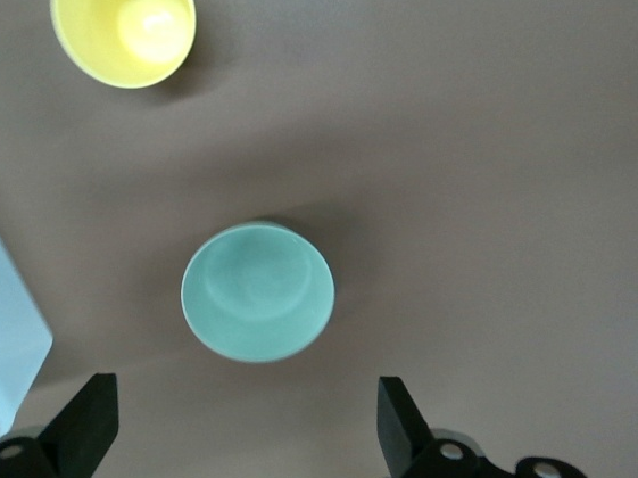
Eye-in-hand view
Q: Planning a pinch grasp on the small round pale mint-green bowl at (257, 290): how wide is it, in centimeters?
A: 12 cm
Q: Could you work out the distance between the small round pale mint-green bowl at (257, 290) and the thin bright yellow plastic cup at (123, 9), in centimeters?
A: 24 cm
